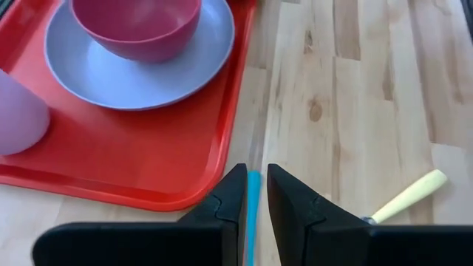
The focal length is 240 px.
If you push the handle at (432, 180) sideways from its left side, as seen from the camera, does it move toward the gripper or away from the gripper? Away from the gripper
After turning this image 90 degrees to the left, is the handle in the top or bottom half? Top
